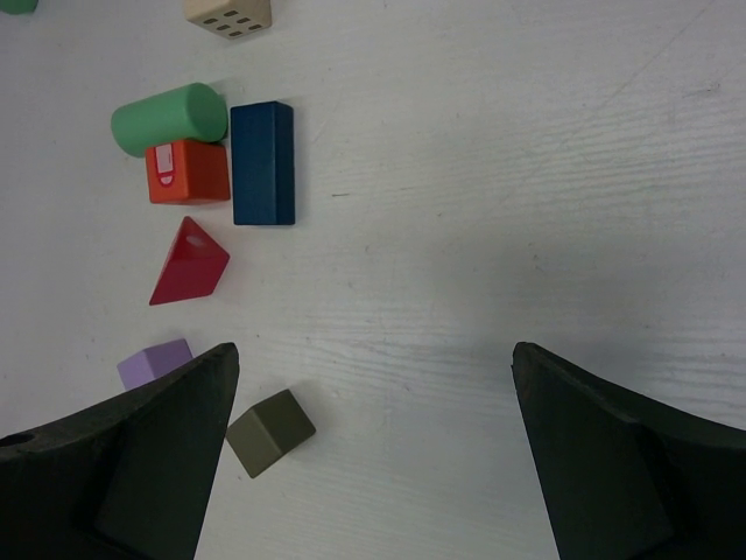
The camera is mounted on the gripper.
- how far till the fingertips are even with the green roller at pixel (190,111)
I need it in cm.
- 12.7 cm
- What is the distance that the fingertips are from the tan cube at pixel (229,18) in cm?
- 17.5 cm
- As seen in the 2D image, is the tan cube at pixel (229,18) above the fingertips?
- yes
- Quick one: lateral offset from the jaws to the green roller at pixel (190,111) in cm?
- 9.3 cm to the left
